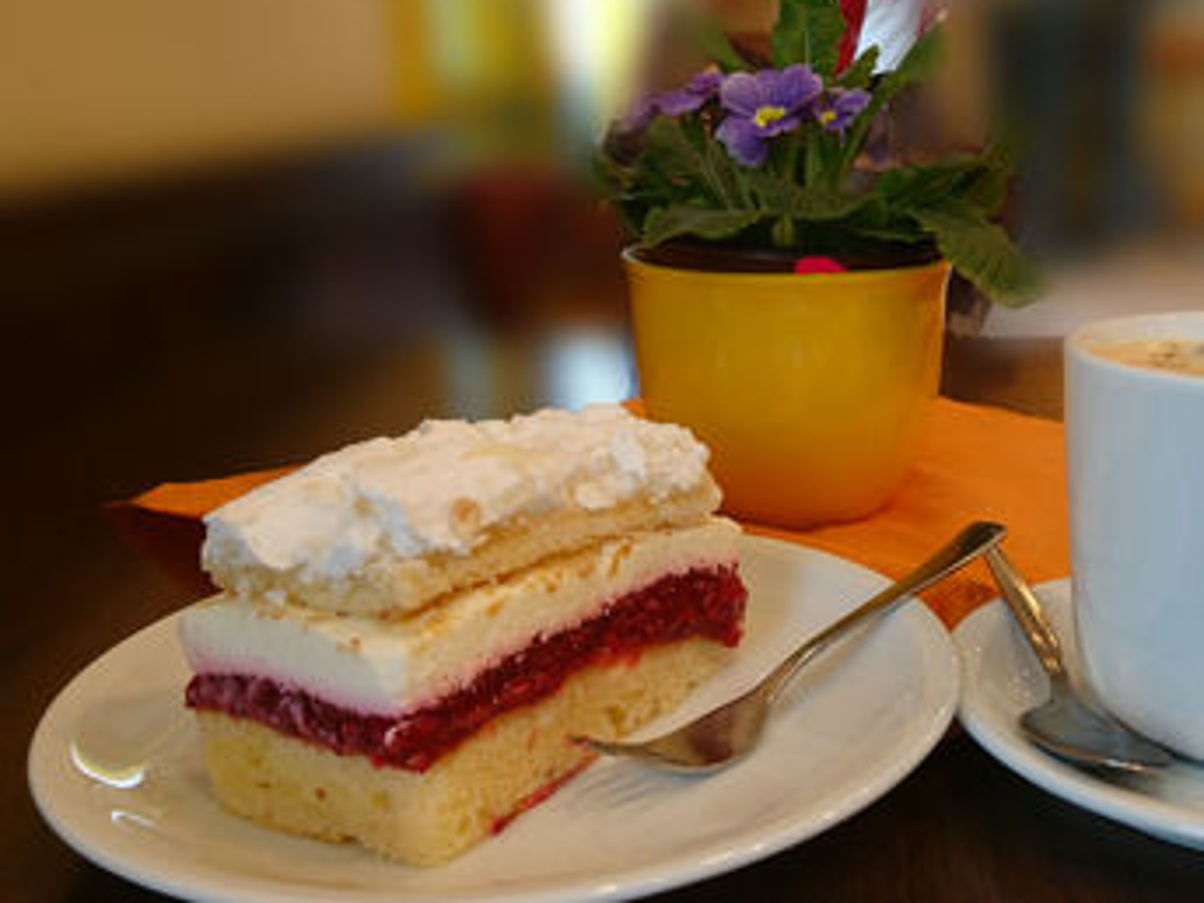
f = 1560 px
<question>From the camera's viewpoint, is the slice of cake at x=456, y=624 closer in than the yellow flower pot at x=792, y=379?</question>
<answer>yes</answer>
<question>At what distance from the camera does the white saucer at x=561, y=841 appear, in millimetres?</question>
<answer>Maybe 310 millimetres.</answer>
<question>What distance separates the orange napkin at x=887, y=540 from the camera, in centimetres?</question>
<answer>Approximately 45.8 centimetres.</answer>
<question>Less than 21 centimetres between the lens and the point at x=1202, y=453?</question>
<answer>no</answer>
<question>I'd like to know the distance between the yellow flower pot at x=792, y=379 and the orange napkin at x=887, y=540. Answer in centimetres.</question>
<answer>Around 5.5 centimetres.</answer>
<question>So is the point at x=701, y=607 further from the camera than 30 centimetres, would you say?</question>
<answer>yes</answer>
